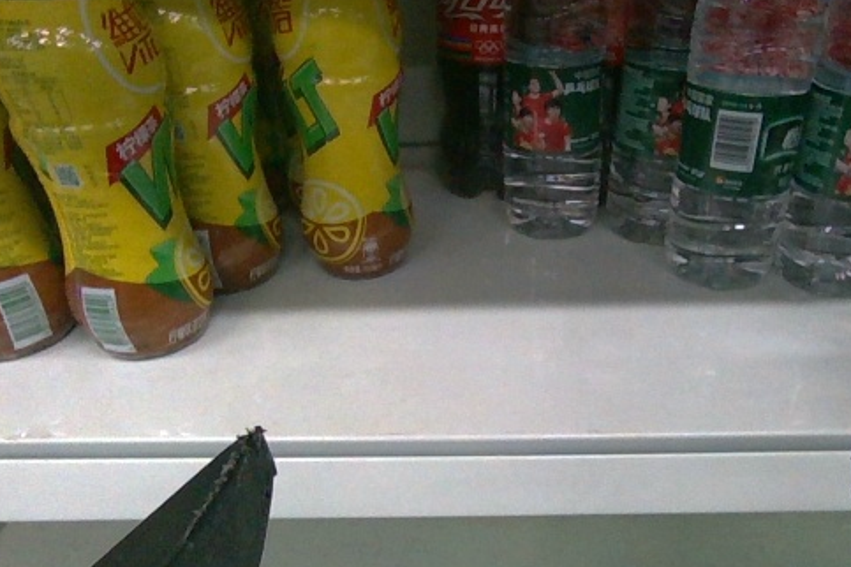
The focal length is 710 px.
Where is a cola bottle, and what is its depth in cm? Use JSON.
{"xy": [476, 39], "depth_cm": 46.1}
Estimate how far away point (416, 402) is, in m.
0.329
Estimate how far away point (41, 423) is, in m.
0.312
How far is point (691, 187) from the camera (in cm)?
39.4
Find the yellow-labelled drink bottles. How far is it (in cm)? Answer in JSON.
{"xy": [143, 110], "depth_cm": 29.9}
